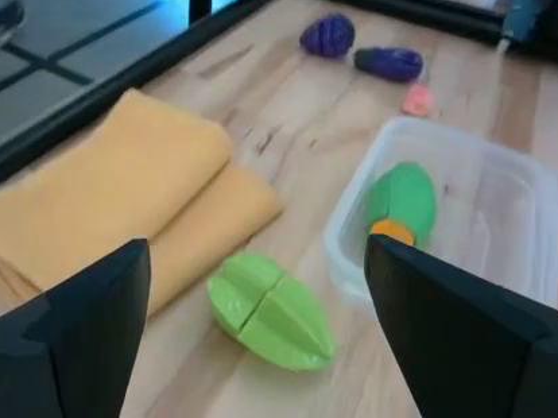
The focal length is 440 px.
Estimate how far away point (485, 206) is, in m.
0.349
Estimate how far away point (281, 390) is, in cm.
23.9
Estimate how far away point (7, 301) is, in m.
0.265
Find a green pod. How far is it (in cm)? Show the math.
Position in the image: (267, 309)
Opposite edges: (217, 270), (329, 360)
Span in the image = √((329 − 217)² + (360 − 270)²) = 144 px
Real span ≈ 7.8 cm
Distance from the camera = focal length × real span ÷ span in the image = 440 × 7.8 ÷ 144 = 23.8 cm
